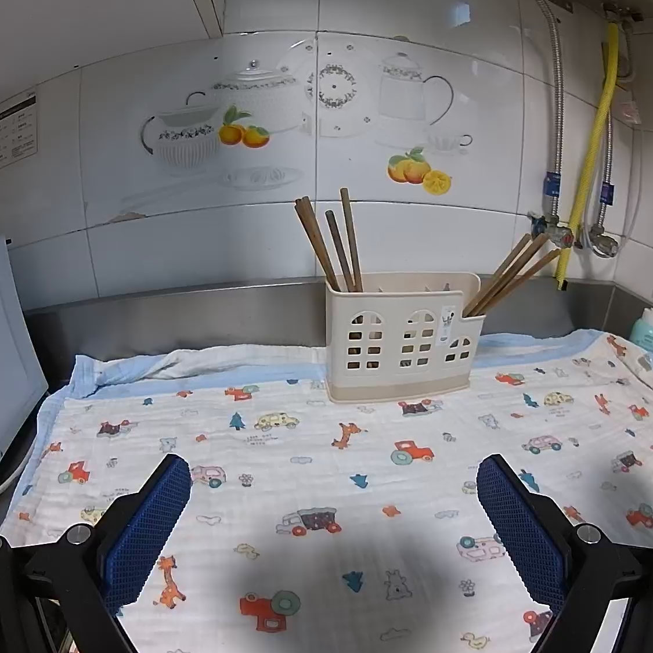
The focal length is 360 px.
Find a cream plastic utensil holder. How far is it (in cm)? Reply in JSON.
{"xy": [399, 341], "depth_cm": 39.8}
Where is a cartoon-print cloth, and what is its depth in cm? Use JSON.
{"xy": [331, 561], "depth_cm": 25.1}
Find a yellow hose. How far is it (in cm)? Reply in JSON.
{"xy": [585, 179], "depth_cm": 44.1}
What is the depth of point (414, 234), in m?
0.495
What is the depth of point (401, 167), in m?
0.442
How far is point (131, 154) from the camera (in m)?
0.361
